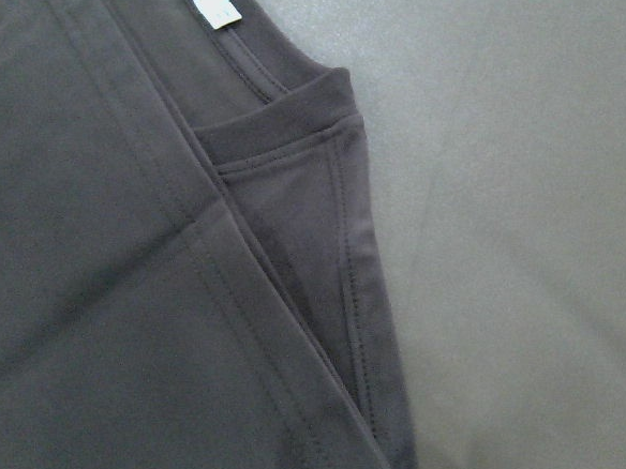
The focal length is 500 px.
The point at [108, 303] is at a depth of 17.9 cm.
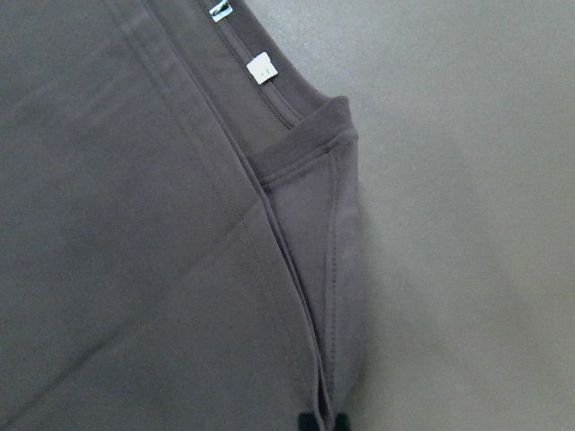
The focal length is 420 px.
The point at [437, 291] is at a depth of 20.9 cm.
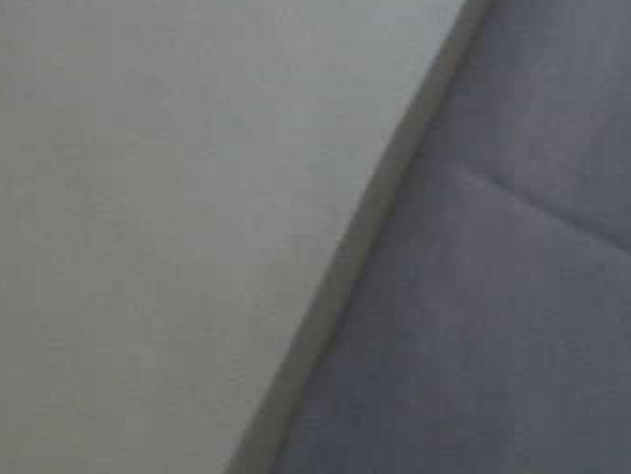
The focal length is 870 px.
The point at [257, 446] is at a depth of 16.6 cm.
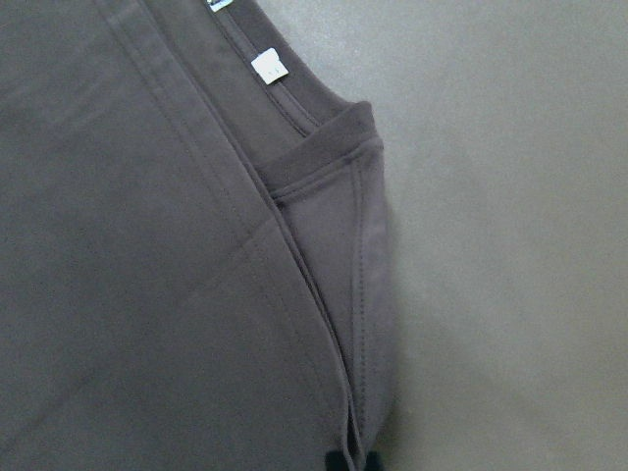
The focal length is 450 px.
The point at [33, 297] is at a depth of 23.5 cm.
